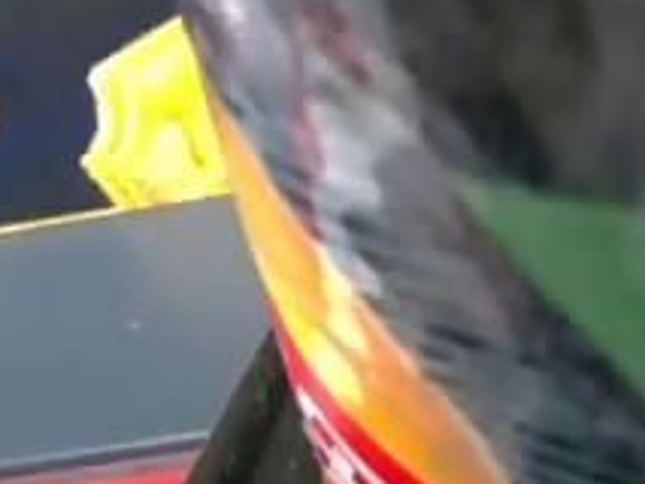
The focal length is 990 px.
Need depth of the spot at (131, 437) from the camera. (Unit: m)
0.32 m

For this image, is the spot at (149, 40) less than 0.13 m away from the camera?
nope

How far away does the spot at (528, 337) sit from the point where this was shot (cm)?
5 cm

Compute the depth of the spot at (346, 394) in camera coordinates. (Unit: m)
0.06 m

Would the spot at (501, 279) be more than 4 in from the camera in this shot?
nope

